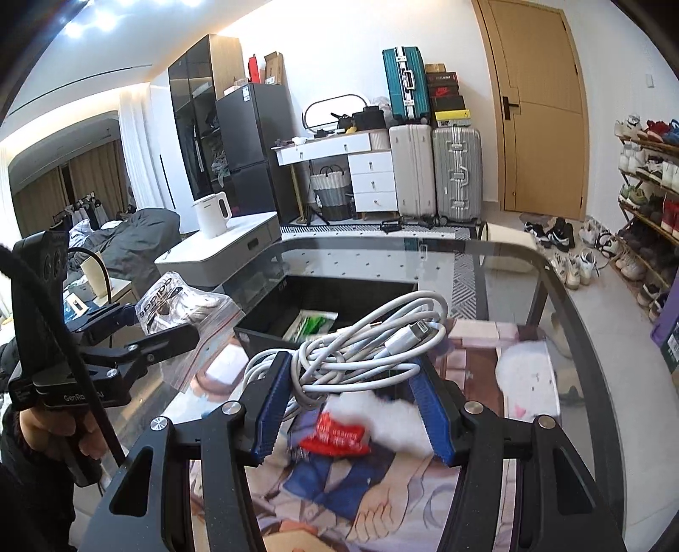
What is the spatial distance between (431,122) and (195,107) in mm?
2438

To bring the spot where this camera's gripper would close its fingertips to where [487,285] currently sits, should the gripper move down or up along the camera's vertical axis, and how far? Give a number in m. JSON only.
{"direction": "up", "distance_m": 0.052}

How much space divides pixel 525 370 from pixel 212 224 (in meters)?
1.438

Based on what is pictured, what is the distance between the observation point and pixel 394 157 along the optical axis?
5.538ft

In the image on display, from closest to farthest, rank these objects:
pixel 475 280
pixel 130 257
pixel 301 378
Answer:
pixel 301 378
pixel 475 280
pixel 130 257

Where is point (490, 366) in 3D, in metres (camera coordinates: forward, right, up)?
(0.259, 0.158, -0.082)

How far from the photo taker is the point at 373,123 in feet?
5.415

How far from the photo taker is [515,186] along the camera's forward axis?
1837 millimetres

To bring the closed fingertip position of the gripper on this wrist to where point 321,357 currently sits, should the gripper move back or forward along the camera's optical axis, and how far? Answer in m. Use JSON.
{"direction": "back", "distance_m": 0.023}

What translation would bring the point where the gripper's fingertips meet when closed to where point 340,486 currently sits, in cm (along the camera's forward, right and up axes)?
(4.9, -1.1, -12.7)

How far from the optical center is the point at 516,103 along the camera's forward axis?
1397mm

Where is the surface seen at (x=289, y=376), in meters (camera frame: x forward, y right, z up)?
(0.104, -0.027, -0.035)

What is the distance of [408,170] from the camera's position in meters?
1.707

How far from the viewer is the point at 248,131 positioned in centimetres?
186.1

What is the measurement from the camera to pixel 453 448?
0.202 feet

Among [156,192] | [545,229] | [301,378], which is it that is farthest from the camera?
[156,192]

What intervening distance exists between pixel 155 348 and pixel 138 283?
173.4cm

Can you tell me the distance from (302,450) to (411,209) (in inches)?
75.56

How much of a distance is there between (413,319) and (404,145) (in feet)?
6.142

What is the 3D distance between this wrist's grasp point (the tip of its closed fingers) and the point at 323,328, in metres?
0.205

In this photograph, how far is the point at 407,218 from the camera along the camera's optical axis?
1940 mm

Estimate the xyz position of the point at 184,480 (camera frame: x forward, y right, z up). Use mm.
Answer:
(53, -52, -58)

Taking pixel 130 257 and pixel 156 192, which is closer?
pixel 130 257

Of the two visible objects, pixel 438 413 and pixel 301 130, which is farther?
pixel 301 130

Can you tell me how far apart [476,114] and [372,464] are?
94.85 inches

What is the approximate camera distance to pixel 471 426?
0.066 m

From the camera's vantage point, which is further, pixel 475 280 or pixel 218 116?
pixel 218 116
